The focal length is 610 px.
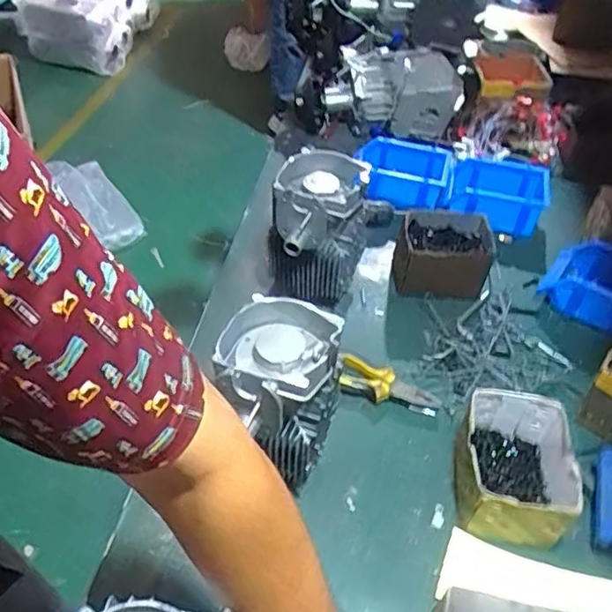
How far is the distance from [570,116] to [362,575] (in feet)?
3.172

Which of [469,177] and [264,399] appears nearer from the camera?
[264,399]

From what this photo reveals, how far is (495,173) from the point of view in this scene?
3.457ft

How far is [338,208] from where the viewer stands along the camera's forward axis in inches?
30.30

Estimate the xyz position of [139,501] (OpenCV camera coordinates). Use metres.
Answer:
(-0.193, 0.227, 0.703)

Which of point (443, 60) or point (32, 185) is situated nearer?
point (32, 185)

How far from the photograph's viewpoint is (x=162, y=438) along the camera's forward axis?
33.2 centimetres

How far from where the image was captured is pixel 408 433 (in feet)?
2.600

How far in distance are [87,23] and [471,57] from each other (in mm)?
1805

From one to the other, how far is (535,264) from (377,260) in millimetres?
292

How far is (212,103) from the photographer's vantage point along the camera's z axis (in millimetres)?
2491

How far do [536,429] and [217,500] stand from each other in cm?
50.8

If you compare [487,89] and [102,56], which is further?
[102,56]

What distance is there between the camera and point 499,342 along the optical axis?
891 mm

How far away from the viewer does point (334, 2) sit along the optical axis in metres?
1.157

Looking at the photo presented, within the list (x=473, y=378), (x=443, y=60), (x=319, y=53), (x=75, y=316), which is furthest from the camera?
(x=319, y=53)

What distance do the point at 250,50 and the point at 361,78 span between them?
1.529 m

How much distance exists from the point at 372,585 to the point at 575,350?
0.471 m

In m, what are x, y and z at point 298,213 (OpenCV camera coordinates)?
(-0.010, -0.117, 0.769)

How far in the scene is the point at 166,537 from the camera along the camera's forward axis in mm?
679

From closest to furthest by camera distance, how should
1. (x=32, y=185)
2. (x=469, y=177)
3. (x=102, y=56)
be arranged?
(x=32, y=185) < (x=469, y=177) < (x=102, y=56)

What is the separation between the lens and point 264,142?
2273 mm

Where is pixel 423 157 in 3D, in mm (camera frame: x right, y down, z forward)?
(207, -261, 1064)
